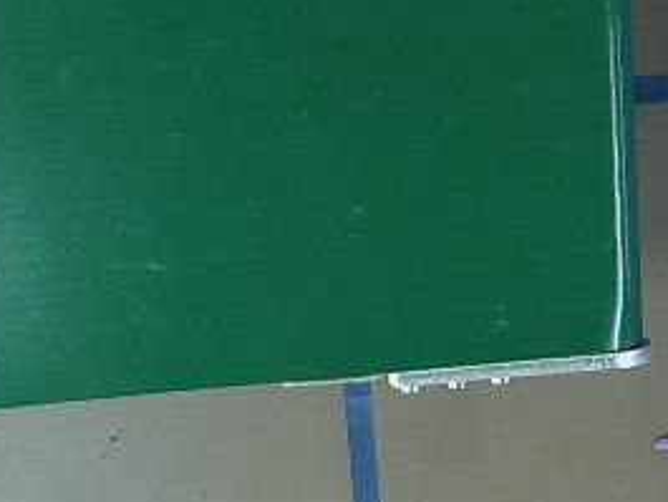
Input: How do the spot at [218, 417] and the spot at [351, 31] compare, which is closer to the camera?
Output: That's the spot at [351, 31].
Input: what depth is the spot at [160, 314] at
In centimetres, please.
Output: 35.2 cm, roughly.
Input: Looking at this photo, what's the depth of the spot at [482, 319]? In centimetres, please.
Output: Around 35.1 cm.
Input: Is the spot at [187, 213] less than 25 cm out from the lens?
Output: no
